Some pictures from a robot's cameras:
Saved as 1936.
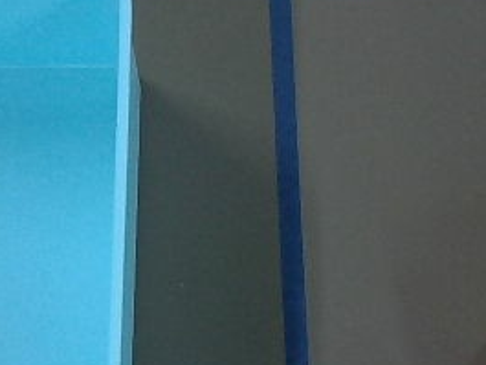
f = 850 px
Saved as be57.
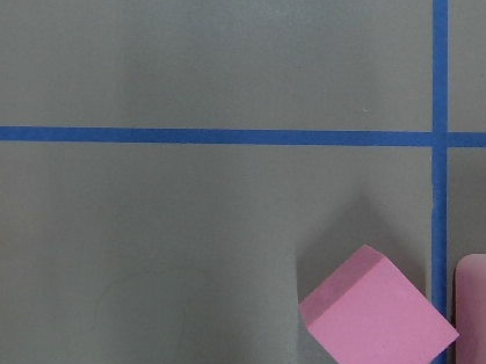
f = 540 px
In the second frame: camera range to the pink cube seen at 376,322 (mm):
303
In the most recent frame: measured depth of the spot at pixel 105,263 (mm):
370
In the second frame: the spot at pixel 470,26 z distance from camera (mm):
359
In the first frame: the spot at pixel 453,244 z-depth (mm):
376
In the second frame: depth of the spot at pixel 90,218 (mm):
370
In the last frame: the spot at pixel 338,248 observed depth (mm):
365
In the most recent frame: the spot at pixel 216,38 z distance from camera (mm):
365
